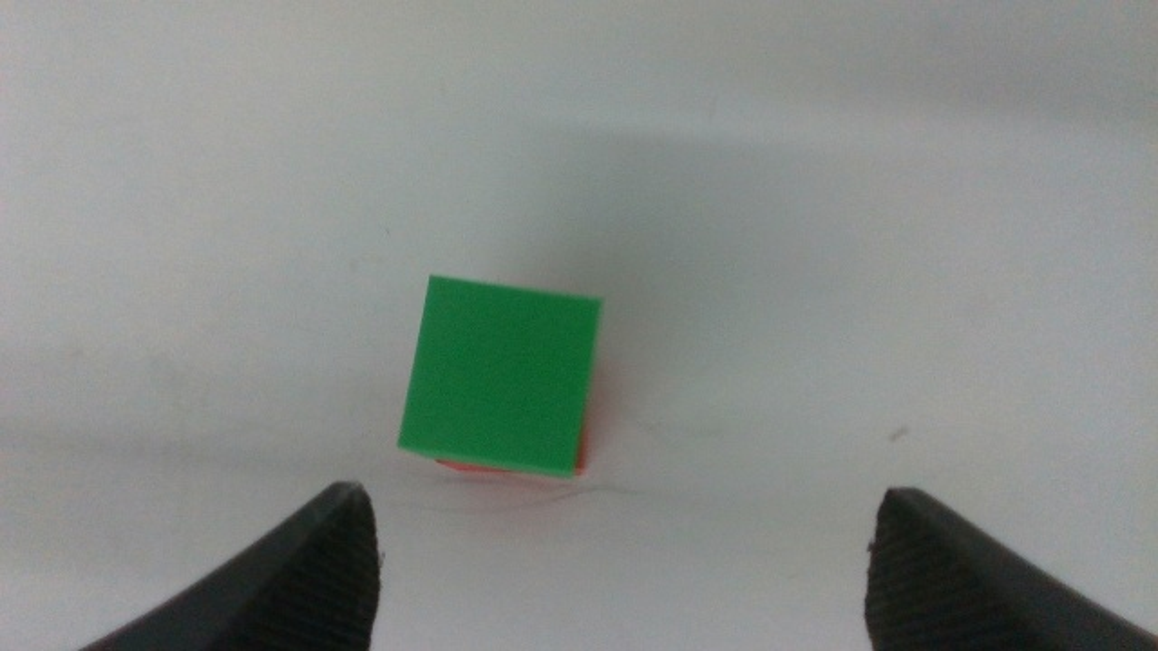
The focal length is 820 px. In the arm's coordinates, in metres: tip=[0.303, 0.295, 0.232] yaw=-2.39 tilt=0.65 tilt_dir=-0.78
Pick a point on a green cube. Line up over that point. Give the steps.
Green cube: at (502, 371)
Spot straight below the gripper: (612, 559)
Gap right in the image ≈ -0.033 m
Gap up in the image ≈ 0.051 m
Image right, in the arm's axes = (cos(yaw), sin(yaw)) = (cos(-2.39), sin(-2.39)) = (-0.731, -0.683)
Image up, in the arm's axes = (-sin(yaw), cos(yaw)) = (0.683, -0.731)
Move = gap right × image right + gap up × image up = -0.033 × (-0.731, -0.683) + 0.051 × (0.683, -0.731) = (0.059, -0.015) m
New position = tip + move = (0.303, 0.295) + (0.059, -0.015) = (0.362, 0.280) m
Length of the move = √(0.059² + (-0.015)²) = 0.061 m
Lined up to begin with (within 0.02 m)? 0.061 ≥ 0.02, so no
